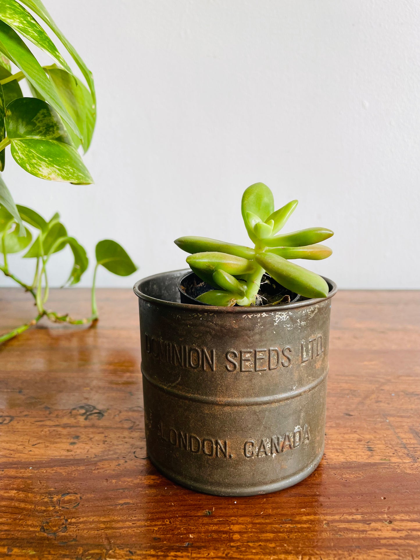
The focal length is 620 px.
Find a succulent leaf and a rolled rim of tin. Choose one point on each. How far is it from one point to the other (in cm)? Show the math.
Succulent leaf: pixel (213, 246), depth: about 32.0 cm
Rolled rim of tin: pixel (225, 308), depth: about 29.7 cm
Offset across the image: about 3.2 cm
Depth offset = 32.0 - 29.7 = 2.3 cm
Straight-line distance = sqrt(offset across the image^2 + depth offset^2) = sqrt(3.2^2 + 2.3^2) = 3.9 cm
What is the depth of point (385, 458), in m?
0.35
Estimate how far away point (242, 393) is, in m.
0.31
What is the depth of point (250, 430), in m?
0.31
